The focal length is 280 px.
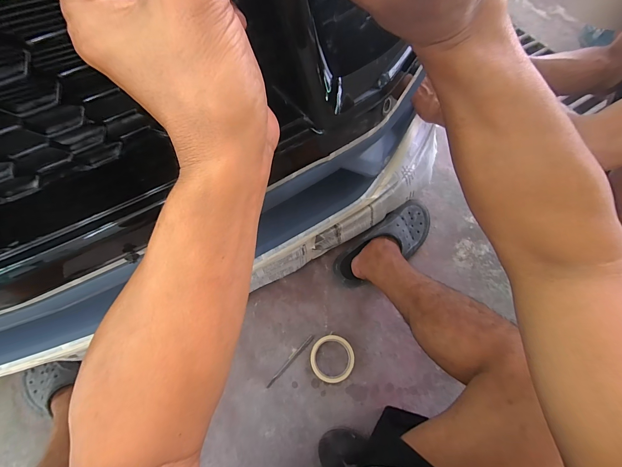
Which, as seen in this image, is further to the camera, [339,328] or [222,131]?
[339,328]

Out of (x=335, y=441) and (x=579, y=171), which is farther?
(x=335, y=441)

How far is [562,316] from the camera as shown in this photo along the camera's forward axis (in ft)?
0.661

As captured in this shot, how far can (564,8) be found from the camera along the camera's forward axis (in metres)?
1.167

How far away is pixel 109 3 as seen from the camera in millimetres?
122

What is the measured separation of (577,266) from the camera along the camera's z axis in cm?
20.8

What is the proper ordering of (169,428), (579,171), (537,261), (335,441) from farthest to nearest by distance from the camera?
1. (335,441)
2. (537,261)
3. (579,171)
4. (169,428)

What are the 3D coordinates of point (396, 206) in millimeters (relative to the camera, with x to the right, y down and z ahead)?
(208, -66, 696)

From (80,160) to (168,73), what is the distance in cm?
22.4

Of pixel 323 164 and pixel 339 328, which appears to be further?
pixel 339 328

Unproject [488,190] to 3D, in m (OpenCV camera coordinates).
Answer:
(0.146, -0.035, 0.233)

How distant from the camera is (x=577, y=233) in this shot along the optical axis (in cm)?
20.6

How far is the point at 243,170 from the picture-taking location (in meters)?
0.144

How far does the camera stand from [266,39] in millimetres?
290

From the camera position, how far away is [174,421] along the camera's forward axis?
0.173 meters

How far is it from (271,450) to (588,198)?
666 millimetres

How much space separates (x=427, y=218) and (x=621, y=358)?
54.7cm

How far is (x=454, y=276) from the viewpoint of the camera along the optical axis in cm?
73.1

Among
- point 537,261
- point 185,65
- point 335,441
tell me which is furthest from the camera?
point 335,441

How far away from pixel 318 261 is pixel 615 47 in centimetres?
77.2

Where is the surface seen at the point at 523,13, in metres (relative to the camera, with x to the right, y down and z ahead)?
(0.887, -0.916, 1.186)

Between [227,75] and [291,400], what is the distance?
654 mm

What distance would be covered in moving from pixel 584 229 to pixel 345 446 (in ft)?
1.866
